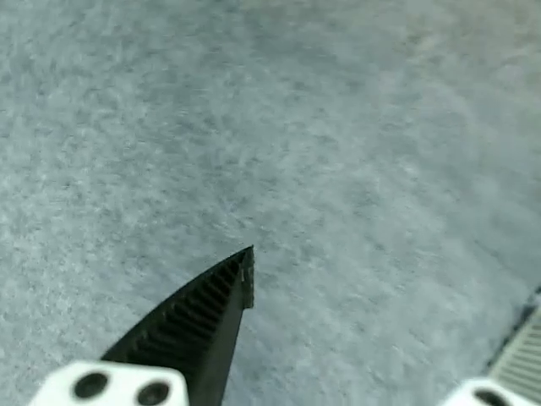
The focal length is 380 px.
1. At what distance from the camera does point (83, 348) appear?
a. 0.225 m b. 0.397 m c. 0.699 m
a.
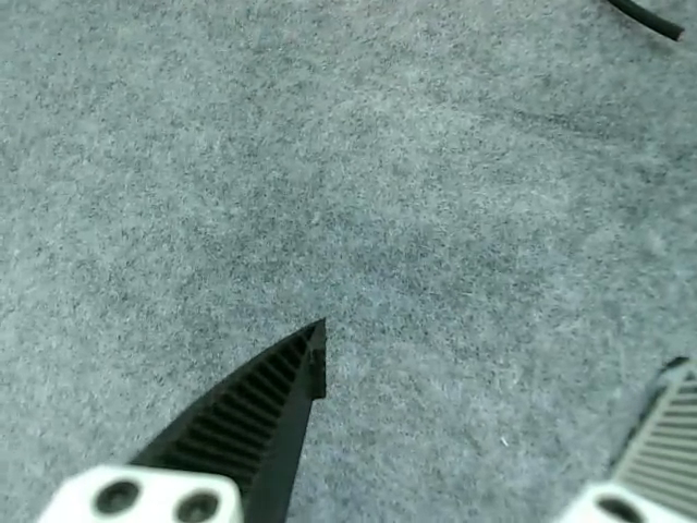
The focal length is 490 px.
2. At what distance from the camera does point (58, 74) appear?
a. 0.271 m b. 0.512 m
a.
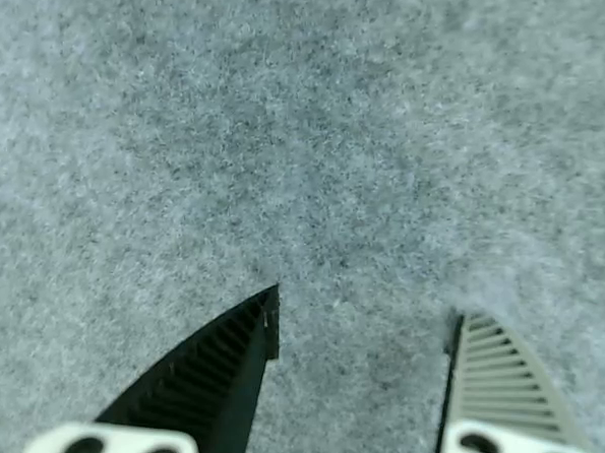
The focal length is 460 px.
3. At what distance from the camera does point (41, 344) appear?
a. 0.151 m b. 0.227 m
a.
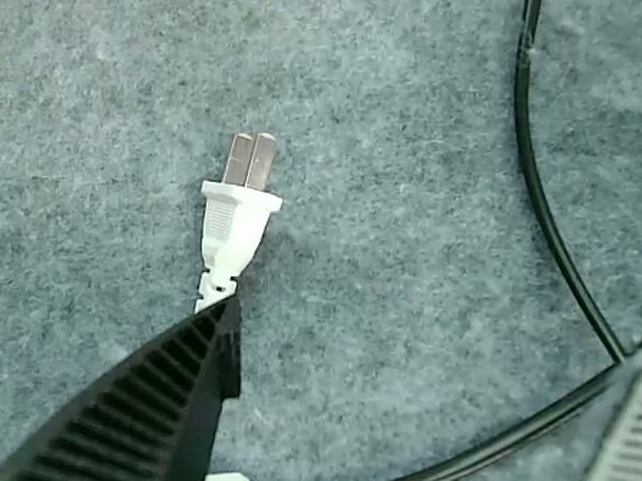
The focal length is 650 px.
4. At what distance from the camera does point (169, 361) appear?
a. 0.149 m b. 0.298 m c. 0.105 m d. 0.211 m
c.
